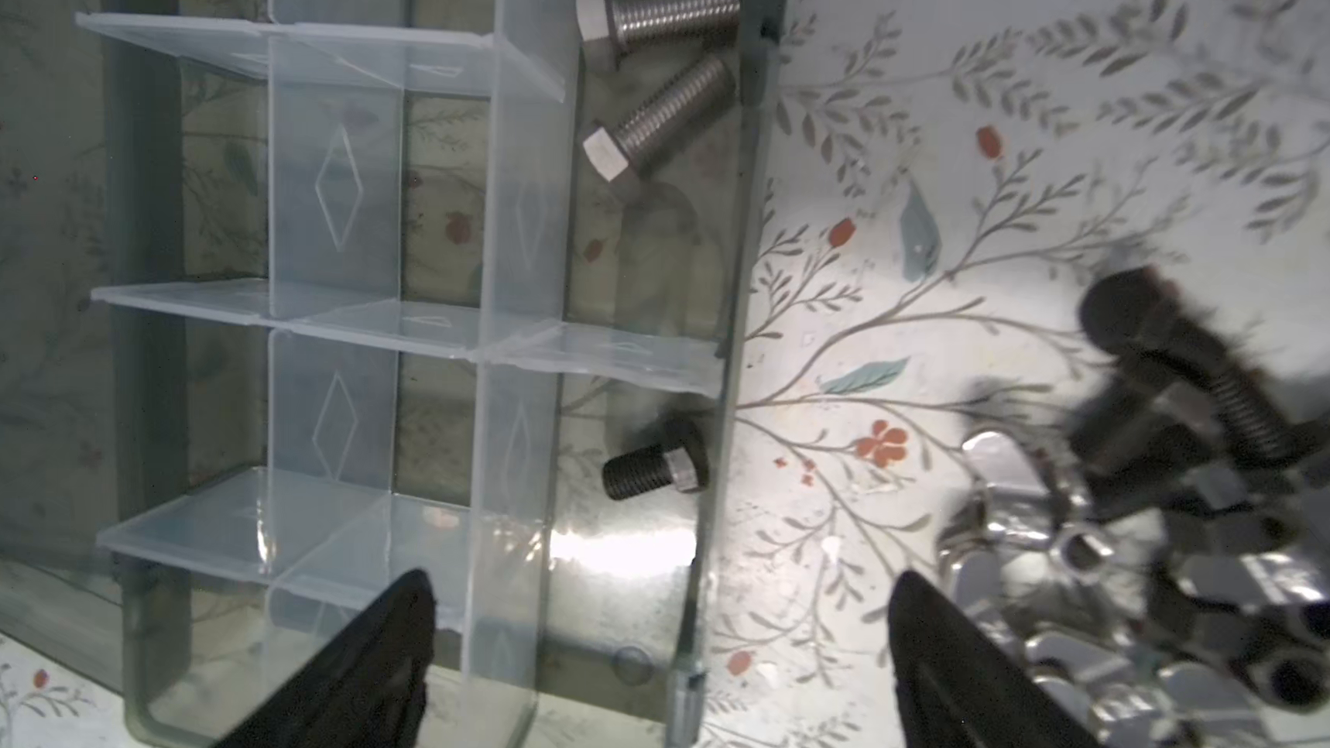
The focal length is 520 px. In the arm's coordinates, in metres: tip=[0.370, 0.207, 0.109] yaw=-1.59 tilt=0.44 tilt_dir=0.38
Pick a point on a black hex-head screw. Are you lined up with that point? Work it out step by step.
Black hex-head screw: at (666, 463)
Where the gripper would land: (699, 458)
Gap right in the image ≈ -0.010 m
Gap up in the image ≈ -0.002 m
Image right, in the arm's axes = (cos(yaw), sin(yaw)) = (cos(-1.59), sin(-1.59)) = (-0.019, -1.000)
Image up, in the arm's axes = (-sin(yaw), cos(yaw)) = (1.000, -0.019)
Move = gap right × image right + gap up × image up = -0.010 × (-0.019, -1.000) + (-0.002) × (1.000, -0.019) = (-0.002, 0.010) m
Goal = tip + move = (0.370, 0.207) + (-0.002, 0.010) = (0.368, 0.217) m
Length of the move = √((-0.002)² + 0.010²) = 0.010 m
Lined up (within 0.02 m)? 0.010 < 0.02, so yes
